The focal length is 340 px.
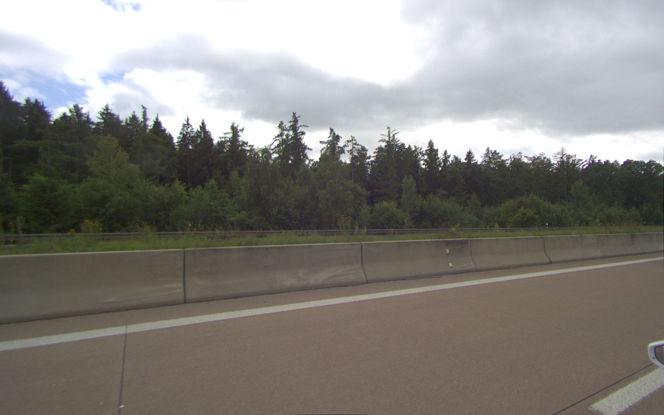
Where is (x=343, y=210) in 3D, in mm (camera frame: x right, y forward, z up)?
(1293, 47302, -49)

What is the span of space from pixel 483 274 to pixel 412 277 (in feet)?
5.76

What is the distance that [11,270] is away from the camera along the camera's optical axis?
4.48 metres

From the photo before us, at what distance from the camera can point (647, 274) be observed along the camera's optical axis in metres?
8.60

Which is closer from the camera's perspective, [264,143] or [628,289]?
[628,289]

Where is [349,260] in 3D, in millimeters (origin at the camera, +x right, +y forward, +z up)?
(318, 7141, -1026)

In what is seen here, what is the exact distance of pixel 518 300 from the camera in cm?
581

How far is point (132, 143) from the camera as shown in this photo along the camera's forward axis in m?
69.4

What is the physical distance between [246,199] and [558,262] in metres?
38.1

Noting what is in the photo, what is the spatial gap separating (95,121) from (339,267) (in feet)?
299

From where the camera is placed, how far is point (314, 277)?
6.57 metres

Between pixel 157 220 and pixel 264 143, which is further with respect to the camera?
pixel 264 143

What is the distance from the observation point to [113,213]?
3313cm

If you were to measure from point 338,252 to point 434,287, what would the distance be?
2.01 meters

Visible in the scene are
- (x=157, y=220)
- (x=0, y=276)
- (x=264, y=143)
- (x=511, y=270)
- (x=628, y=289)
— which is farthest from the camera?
(x=264, y=143)

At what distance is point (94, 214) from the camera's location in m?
32.4

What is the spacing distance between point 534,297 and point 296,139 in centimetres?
7404

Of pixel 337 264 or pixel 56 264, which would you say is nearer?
pixel 56 264

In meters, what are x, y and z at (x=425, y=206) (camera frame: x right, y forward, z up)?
(14.91, 55.55, 0.52)

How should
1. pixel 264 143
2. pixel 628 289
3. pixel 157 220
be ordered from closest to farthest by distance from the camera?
pixel 628 289
pixel 157 220
pixel 264 143

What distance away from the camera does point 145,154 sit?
6806 cm

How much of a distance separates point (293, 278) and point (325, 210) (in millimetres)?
38111

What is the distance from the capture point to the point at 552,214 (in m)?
73.0
